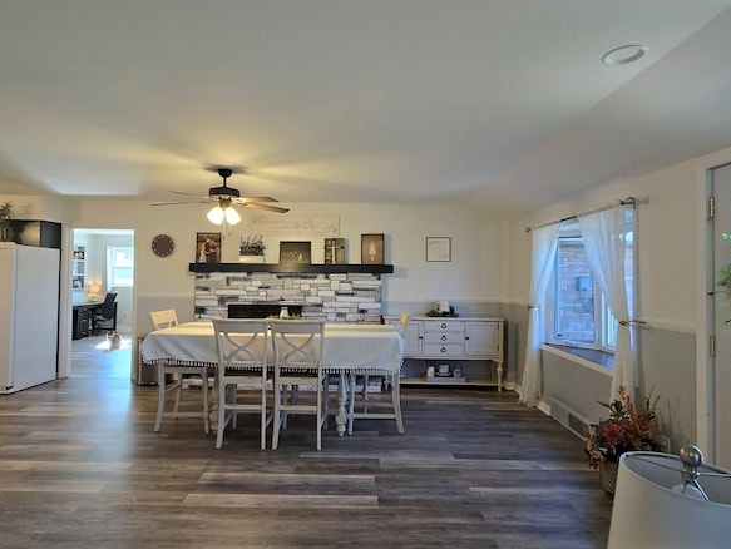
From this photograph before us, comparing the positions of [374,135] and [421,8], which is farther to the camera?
[374,135]

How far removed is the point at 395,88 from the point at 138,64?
1.18m

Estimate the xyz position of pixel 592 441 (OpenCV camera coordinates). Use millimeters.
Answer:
(1397, 1030, 2845)

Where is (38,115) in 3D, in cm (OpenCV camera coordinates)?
(-191, -93, 263)

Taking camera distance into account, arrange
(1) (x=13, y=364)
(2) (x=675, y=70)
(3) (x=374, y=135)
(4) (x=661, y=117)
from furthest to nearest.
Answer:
(1) (x=13, y=364)
(3) (x=374, y=135)
(4) (x=661, y=117)
(2) (x=675, y=70)

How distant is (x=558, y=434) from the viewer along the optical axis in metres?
3.83

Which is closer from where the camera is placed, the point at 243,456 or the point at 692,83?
the point at 692,83

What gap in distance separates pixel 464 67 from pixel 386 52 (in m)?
0.37

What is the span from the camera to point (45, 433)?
364cm

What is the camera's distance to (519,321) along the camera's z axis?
5247 mm

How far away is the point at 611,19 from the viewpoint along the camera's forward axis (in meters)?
1.61

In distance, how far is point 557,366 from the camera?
4337 mm

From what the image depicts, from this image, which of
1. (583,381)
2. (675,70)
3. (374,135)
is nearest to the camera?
(675,70)

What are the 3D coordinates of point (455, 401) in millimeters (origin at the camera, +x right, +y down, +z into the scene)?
(941, 1328, 4800)

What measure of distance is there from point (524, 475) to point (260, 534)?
1.72m

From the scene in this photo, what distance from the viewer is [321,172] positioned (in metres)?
3.97

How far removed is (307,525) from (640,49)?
2.64 meters

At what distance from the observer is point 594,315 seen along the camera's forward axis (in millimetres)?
4358

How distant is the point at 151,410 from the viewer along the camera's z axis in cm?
432

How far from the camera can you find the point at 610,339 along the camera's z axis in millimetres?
4129

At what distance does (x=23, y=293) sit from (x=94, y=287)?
5.40m

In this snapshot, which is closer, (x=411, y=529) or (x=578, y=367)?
(x=411, y=529)

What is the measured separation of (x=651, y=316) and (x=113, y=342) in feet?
27.7
